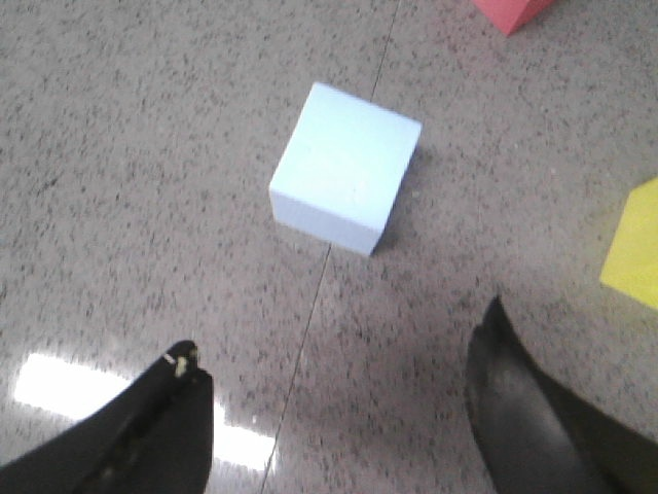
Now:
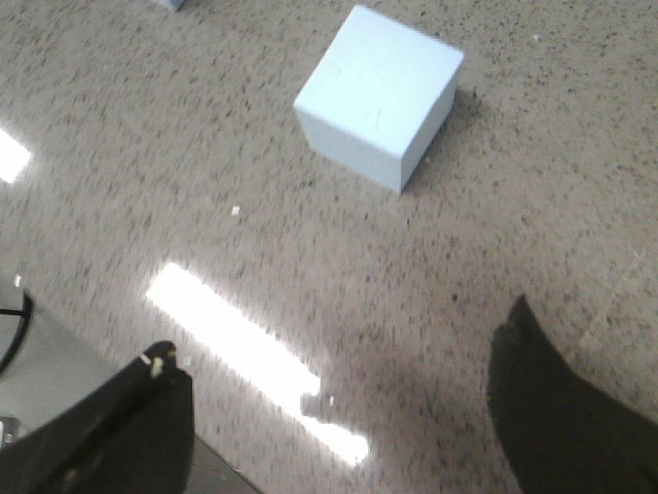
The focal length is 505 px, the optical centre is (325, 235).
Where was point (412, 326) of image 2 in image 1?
[189, 281]
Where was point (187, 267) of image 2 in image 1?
out of view
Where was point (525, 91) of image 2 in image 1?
[228, 51]
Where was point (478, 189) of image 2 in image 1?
[213, 145]
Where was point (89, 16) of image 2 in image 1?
out of view
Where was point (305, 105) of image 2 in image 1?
moved
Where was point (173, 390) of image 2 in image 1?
on the gripper
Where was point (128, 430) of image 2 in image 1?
on the gripper
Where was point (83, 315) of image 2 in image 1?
out of view
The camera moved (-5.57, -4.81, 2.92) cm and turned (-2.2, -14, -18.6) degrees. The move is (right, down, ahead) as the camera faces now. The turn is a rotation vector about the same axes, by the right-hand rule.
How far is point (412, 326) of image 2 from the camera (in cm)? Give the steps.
Match in image 1: (189, 281)
Lens distortion: small
Without the rotation = (189, 281) rotated by (2.2, 14, 18.6) degrees = (309, 236)
Parallax in x = 309 − 412 = -103 px
Pixels from centre = 309 − 325 = -16 px
Depth = (focal length × move right − pixels from centre × move ahead) / parallax = (505 × (-5.57) − (-16) × 2.92) / (-103) = (-2812.85 − (-46.72)) / (-103) = -2766.13 / (-103) = 26.9 cm
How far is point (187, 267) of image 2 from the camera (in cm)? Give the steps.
Match in image 1: out of view, so can't triangulate
Depth ≈ 29.1 cm
